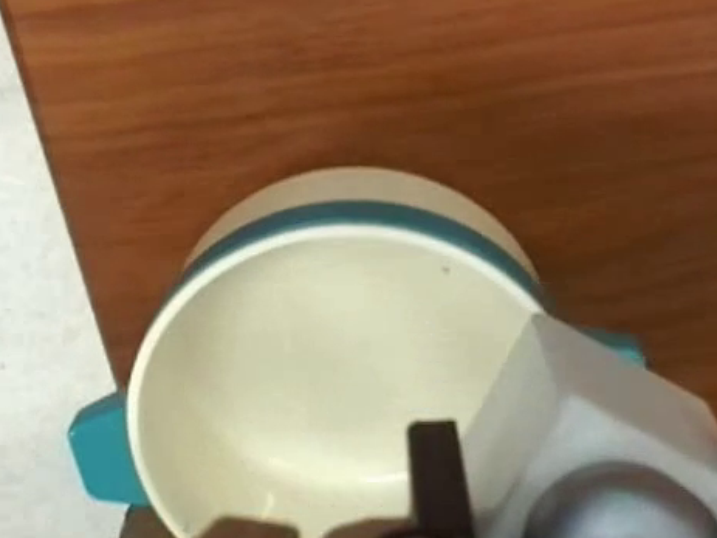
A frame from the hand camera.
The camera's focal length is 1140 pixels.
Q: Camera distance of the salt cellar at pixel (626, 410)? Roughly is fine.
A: 16 cm.
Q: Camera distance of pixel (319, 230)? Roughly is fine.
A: 28 cm.
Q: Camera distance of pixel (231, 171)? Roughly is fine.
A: 34 cm.
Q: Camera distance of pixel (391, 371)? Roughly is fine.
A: 36 cm.
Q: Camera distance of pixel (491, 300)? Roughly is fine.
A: 35 cm.
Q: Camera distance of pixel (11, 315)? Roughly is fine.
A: 115 cm.
